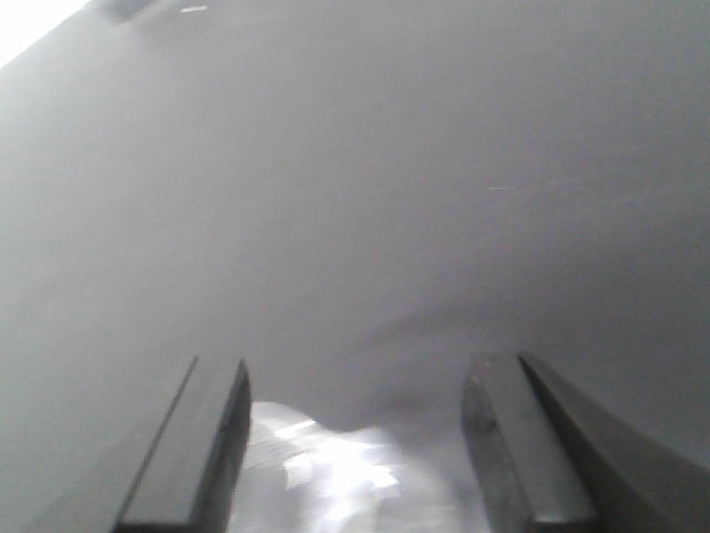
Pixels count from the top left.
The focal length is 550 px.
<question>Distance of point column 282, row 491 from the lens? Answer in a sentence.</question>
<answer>The distance between the lens and point column 282, row 491 is 0.241 metres.</answer>
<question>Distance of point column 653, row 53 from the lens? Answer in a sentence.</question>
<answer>The distance between the lens and point column 653, row 53 is 0.240 metres.</answer>
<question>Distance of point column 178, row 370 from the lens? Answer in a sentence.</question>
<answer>The distance between the lens and point column 178, row 370 is 0.300 metres.</answer>
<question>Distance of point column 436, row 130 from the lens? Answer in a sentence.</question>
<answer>The distance between the lens and point column 436, row 130 is 0.281 metres.</answer>
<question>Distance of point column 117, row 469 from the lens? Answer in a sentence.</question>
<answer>The distance between the lens and point column 117, row 469 is 0.079 metres.</answer>
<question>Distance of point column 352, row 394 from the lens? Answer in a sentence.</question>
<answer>The distance between the lens and point column 352, row 394 is 0.243 metres.</answer>
